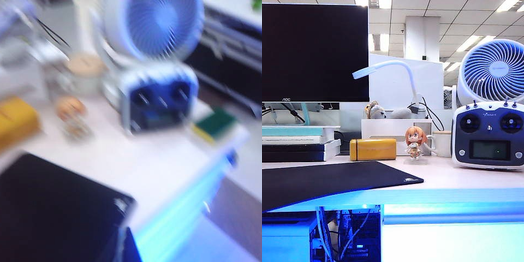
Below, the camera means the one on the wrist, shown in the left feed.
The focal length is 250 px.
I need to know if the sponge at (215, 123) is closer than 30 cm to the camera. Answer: no
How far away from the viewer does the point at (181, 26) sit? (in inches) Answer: 20.5
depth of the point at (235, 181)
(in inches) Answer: 55.8
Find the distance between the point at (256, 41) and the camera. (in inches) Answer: 62.0
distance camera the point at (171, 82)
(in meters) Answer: 0.524
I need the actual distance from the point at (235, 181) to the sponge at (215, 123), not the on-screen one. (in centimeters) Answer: 97.4
